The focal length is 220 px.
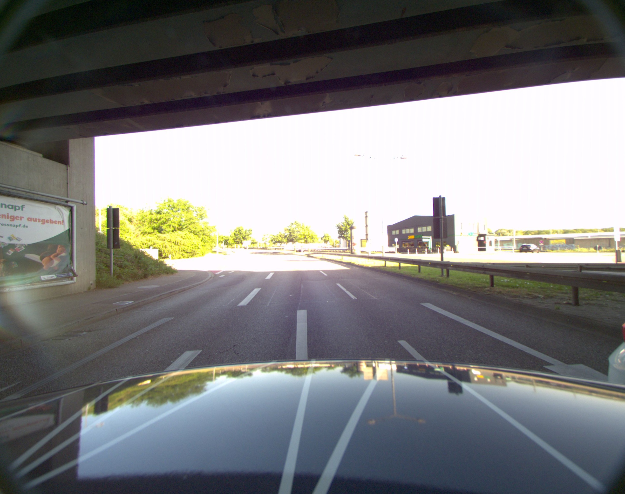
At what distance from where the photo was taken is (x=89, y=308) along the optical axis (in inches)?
249

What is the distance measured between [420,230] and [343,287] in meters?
45.4

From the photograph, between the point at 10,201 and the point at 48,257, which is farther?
the point at 48,257

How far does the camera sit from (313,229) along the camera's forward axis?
51.4 m

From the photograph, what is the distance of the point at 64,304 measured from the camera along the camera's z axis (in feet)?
22.3

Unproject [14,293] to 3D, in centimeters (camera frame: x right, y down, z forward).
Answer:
(-830, 123, 608)

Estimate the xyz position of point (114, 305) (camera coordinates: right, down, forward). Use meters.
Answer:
(-6.14, 1.71, 6.75)

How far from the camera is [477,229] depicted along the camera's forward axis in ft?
143

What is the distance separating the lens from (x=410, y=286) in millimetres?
8793

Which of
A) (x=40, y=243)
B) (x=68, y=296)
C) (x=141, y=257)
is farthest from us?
(x=141, y=257)

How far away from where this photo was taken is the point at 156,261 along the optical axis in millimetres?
15428

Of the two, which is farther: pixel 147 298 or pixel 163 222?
pixel 163 222

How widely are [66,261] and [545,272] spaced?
19375 millimetres

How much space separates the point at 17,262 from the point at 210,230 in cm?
5394

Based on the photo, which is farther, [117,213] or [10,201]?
[117,213]

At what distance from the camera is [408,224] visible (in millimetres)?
51023

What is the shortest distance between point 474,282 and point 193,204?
203 ft

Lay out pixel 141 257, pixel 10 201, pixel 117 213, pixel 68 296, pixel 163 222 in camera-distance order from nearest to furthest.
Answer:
pixel 10 201 < pixel 68 296 < pixel 117 213 < pixel 141 257 < pixel 163 222

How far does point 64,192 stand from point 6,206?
65.9 inches

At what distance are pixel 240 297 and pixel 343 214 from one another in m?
49.8

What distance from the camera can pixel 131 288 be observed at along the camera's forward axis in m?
9.47

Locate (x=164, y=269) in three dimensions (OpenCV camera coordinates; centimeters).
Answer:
(-1048, 139, 1543)

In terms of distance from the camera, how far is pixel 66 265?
7296 millimetres
